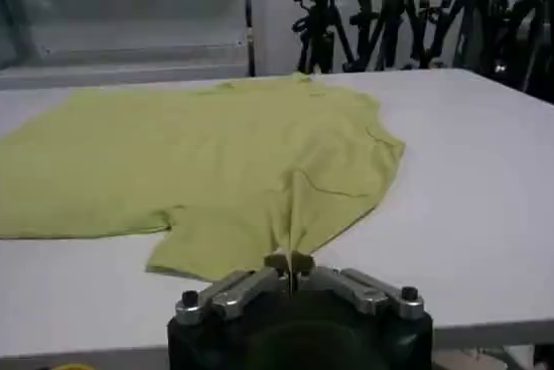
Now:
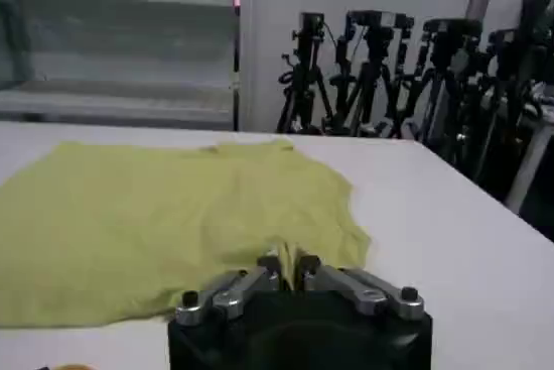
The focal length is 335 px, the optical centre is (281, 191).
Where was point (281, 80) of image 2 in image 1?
[295, 27]
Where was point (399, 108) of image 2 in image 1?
[426, 47]
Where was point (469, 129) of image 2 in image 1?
[504, 64]
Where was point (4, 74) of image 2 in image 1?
[6, 52]
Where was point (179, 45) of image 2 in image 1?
[183, 0]
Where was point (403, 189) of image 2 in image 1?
[454, 118]
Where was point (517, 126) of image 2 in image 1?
out of view
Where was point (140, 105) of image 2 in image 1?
[149, 67]
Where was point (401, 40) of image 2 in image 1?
out of view
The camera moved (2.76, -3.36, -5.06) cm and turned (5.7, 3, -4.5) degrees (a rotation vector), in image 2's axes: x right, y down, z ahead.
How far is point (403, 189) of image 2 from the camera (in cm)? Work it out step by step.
Same point in image 1: (454, 118)
Lens distortion: small
Corrected for the turn = (454, 118) rotated by (-5.7, -3, 4.5) degrees = (434, 166)
Parallax in x = 434 − 403 = 31 px
Pixels from centre = 434 − 281 = 153 px
Depth = (focal length × move right − pixels from centre × move ahead) / parallax = (335 × 2.76 − 153 × (-5.06)) / 31 = (924.6 − (-774.18)) / 31 = 1698.78 / 31 = 54.8 cm
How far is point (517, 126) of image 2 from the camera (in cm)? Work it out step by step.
Same point in image 1: out of view, so can't triangulate
Depth by eye ≈ 125.8 cm
